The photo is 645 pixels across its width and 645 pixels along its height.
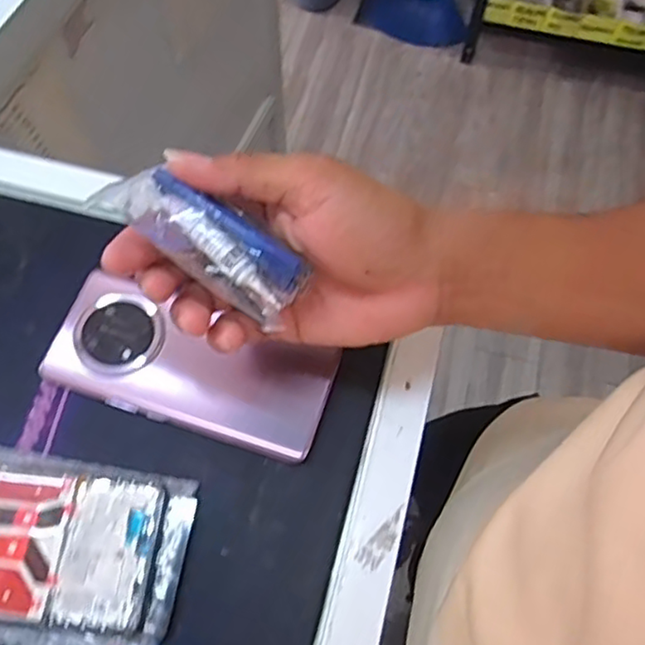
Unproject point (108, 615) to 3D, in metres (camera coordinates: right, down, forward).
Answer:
(-0.104, 0.142, 0.314)

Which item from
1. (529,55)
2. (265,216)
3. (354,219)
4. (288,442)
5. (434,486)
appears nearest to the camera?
(354,219)

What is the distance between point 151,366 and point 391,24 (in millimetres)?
1759

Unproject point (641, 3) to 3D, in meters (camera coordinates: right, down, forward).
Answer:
(0.809, -0.809, 1.648)

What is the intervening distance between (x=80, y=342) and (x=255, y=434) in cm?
11.6

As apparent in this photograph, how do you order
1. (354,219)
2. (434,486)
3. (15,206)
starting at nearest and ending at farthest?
(354,219) < (15,206) < (434,486)

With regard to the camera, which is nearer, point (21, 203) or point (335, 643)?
point (335, 643)

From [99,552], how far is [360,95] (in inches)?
59.82

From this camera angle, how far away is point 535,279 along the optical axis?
0.33m

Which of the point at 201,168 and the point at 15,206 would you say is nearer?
the point at 201,168

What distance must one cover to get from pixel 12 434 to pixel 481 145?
1.52 metres

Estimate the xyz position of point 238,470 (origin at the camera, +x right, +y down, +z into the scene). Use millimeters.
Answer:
(-46, 81, 354)

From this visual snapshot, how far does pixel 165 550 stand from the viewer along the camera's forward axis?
0.33 metres

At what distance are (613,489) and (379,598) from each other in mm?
137

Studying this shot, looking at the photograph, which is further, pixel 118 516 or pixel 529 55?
pixel 529 55

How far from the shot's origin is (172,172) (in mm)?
289

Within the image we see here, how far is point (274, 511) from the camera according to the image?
1.146 feet

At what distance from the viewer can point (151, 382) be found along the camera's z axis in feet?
1.22

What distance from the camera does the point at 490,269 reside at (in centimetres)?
31.9

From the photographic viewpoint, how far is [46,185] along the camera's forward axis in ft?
1.43

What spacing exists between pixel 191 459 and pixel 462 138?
1.48 meters

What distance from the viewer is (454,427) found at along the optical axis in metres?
0.78

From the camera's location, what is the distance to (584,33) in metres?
1.66
